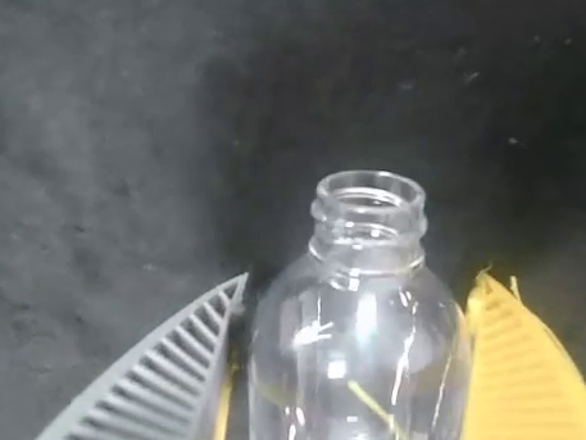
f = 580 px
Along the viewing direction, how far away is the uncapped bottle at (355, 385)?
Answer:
9.5cm
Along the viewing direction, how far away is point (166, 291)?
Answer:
13.4cm
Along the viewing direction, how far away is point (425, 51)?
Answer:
10.8cm
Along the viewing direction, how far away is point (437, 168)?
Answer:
11.8cm
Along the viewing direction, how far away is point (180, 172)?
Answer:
12.2cm
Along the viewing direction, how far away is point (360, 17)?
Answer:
10.6cm
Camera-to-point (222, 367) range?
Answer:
10.6cm
